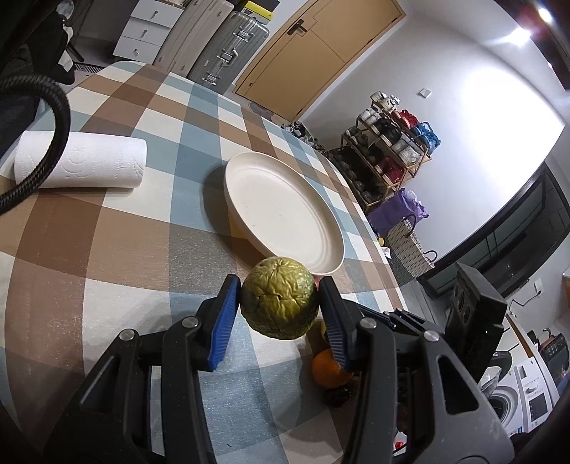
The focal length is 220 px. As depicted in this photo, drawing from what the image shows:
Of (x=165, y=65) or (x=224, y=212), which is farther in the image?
(x=165, y=65)

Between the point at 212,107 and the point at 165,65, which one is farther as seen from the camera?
the point at 165,65

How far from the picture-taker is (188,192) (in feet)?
0.648

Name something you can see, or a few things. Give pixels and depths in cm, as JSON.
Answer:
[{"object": "paper towel roll", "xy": [96, 164], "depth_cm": 10.1}, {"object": "cream plate", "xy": [249, 171], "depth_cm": 26.9}, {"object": "checked tablecloth", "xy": [118, 232], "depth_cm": 12.6}, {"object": "wrinkled green fruit", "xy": [280, 298], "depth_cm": 9.8}]

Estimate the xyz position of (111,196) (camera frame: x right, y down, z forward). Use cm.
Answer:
(-13.3, -2.2, 13.5)

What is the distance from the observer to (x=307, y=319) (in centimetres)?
10.1

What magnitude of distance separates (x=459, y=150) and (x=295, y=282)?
1.906 meters

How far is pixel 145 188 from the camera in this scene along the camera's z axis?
0.164 metres

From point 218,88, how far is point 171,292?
169.2 cm

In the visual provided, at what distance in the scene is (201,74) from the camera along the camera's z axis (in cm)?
122.4

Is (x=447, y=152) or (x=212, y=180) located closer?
(x=212, y=180)

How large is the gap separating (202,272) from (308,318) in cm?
9.4

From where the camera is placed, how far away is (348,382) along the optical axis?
14.8 cm

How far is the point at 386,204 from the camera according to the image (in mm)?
1440

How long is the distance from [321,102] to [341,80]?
36.9cm

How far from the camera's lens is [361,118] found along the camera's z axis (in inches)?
61.95

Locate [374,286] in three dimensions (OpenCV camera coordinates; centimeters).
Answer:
(16.7, 11.0, 34.7)

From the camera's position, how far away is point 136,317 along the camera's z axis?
0.104 m
